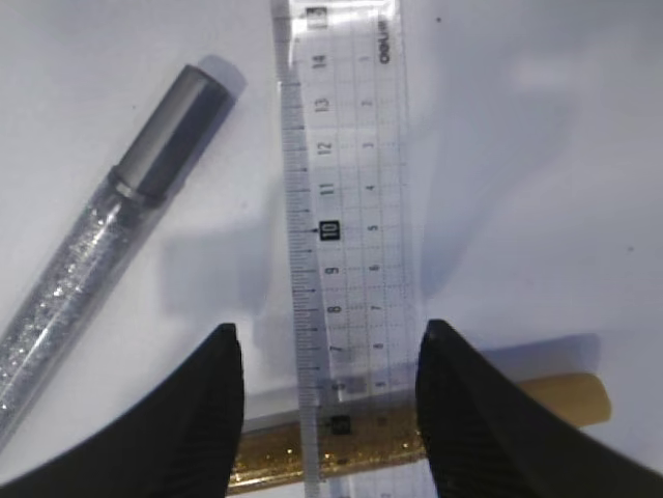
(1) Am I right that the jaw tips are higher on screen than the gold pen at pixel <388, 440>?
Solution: Yes
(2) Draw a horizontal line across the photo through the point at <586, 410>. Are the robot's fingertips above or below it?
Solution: Above
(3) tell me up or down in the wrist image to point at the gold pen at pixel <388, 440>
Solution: Down
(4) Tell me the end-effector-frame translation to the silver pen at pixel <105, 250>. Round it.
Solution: Left 5 cm / up 2 cm / forward 1 cm
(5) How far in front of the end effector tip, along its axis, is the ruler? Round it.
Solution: Roughly 2 cm
